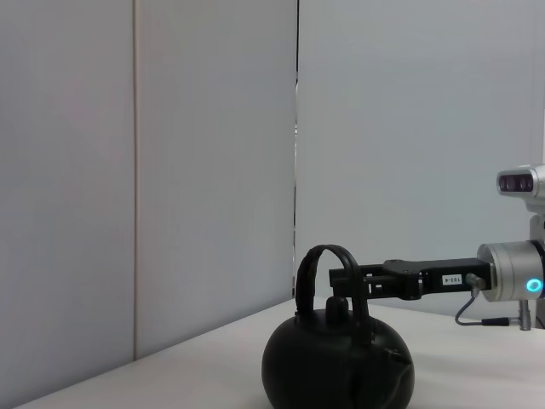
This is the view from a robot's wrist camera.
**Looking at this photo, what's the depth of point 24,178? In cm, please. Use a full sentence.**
Point 24,178 has a depth from the camera of 48.4 cm.

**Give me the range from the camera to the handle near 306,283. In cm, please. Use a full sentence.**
Looking through the camera, the handle near 306,283 is about 45.0 cm away.

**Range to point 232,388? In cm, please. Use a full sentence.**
From where the picture was taken, point 232,388 is about 53.7 cm away.

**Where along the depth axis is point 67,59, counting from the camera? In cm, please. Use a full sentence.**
Looking through the camera, point 67,59 is about 51.8 cm away.

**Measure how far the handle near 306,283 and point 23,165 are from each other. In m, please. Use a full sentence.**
From the handle near 306,283 to point 23,165 it is 0.281 m.

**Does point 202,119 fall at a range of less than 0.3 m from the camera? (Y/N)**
N

